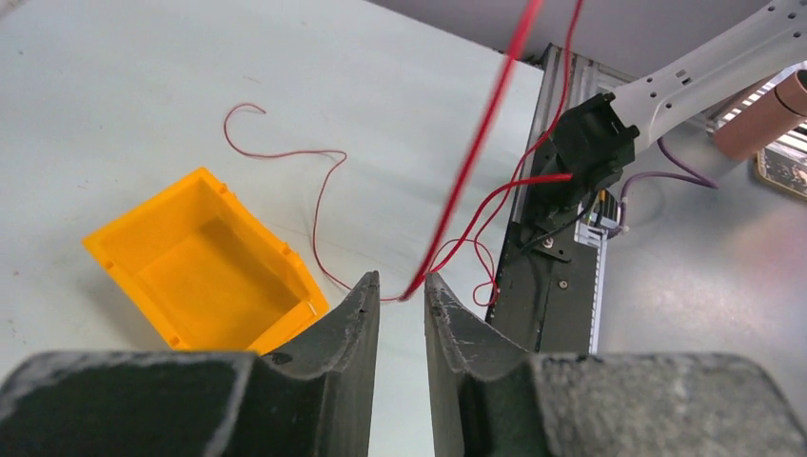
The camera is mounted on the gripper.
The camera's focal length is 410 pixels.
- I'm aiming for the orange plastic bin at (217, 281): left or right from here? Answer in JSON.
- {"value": "left"}
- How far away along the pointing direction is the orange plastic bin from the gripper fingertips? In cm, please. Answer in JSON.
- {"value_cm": 14.8}
